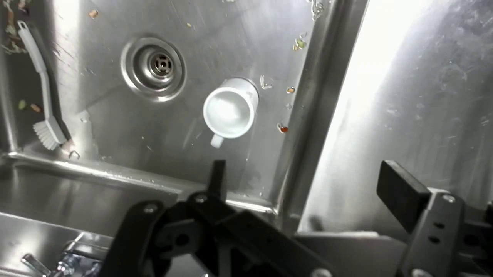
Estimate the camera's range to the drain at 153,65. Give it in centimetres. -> 55.8
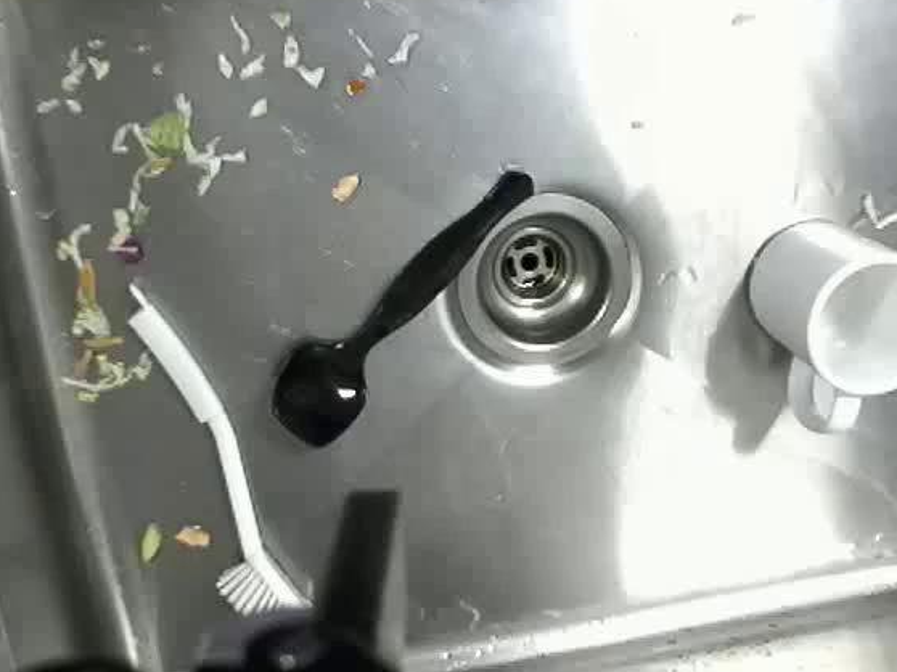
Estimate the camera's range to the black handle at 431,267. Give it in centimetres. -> 73.0
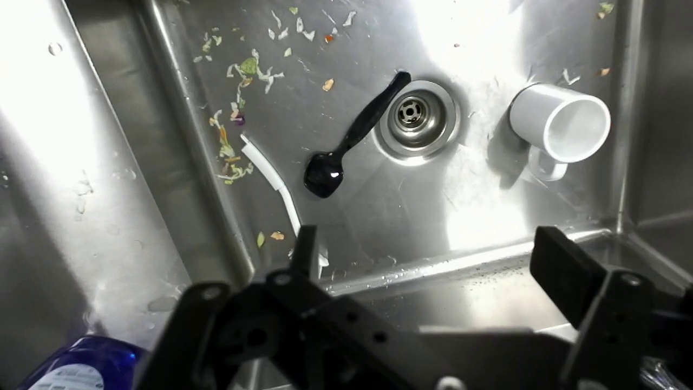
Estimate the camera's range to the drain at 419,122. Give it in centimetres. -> 59.1
